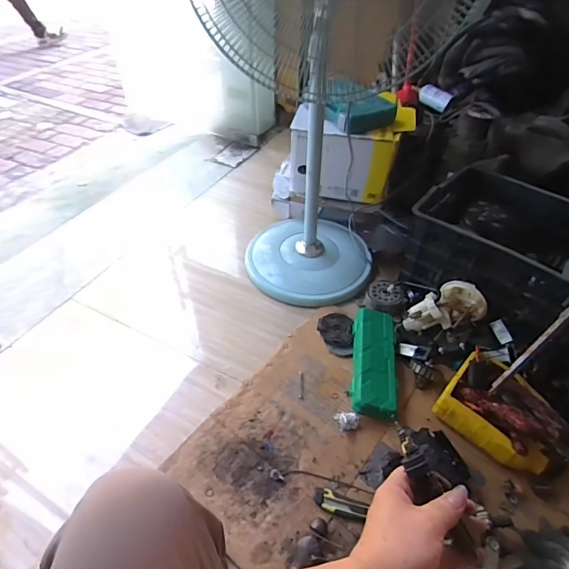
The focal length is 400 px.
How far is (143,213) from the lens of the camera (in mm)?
1572

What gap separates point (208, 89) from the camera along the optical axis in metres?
2.310

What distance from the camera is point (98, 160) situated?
206.3 centimetres

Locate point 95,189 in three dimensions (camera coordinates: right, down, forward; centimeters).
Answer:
(-82.6, -41.7, 176.3)

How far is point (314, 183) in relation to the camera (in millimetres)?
1109

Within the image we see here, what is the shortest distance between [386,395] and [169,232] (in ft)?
3.310

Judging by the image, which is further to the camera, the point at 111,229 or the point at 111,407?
the point at 111,229

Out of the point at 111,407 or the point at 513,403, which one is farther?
the point at 111,407

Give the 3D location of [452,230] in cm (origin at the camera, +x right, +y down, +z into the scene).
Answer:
(41.2, -13.3, 98.7)

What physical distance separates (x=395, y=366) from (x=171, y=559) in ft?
2.479

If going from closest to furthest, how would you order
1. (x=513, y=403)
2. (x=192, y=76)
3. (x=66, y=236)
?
(x=513, y=403)
(x=66, y=236)
(x=192, y=76)

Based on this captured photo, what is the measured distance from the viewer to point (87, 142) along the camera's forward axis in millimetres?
2279

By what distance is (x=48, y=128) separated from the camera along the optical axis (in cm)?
239.9

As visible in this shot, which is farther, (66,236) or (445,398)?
(66,236)

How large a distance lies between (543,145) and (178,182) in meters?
1.319

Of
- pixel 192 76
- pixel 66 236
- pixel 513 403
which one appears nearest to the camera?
pixel 513 403

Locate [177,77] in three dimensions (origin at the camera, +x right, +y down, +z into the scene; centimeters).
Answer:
(-60.8, -117.8, 229.4)

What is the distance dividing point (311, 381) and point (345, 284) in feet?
1.092

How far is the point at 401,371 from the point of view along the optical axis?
99.4 centimetres

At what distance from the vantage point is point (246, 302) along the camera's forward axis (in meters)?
1.167

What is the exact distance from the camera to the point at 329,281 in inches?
46.91

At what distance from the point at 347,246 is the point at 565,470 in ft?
2.563

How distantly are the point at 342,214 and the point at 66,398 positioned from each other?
37.03 inches
